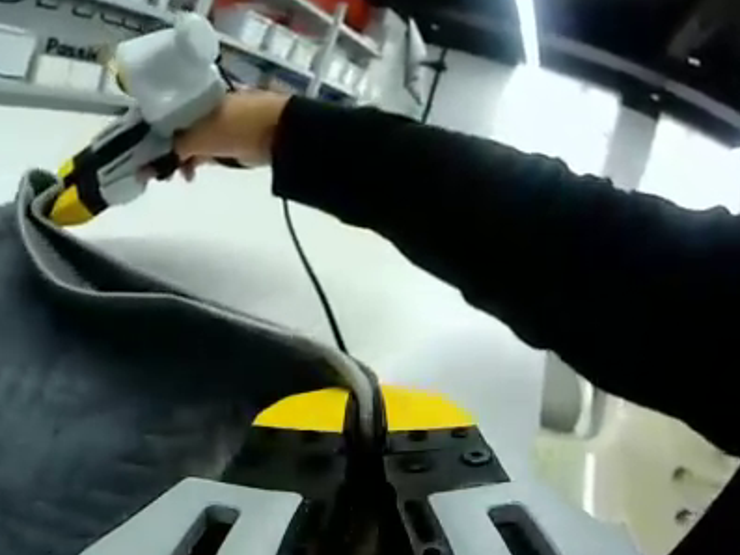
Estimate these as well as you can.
In camera coordinates, the spot at pixel x=610, y=151 has a depth of 179.9 in.
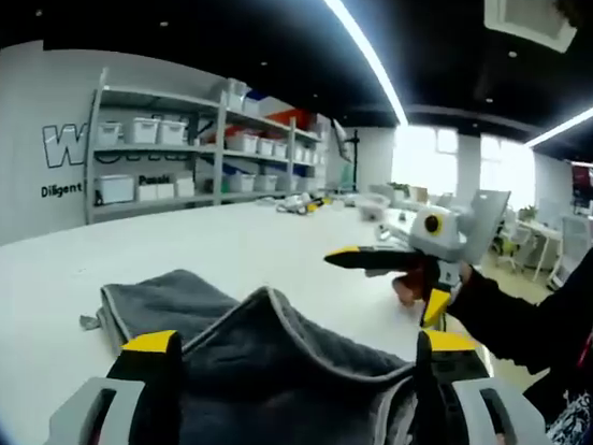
In camera coordinates, the spot at pixel x=481, y=182 has a depth of 160.8 in.
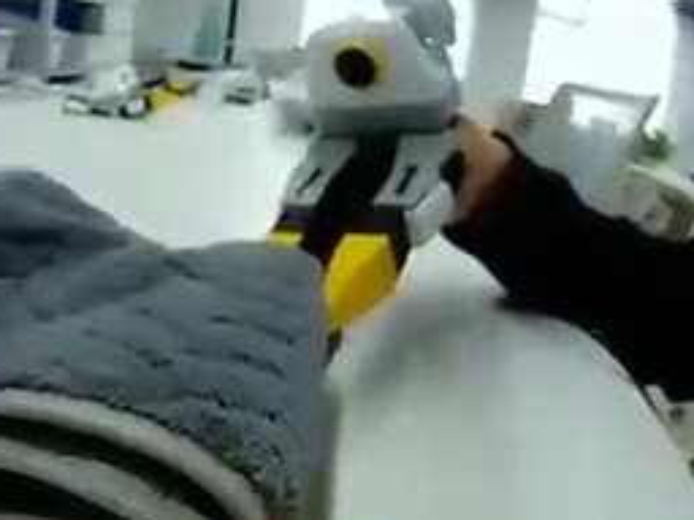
In camera coordinates, the folded grey towel at x=47, y=385 has a depth of 3.9 in.
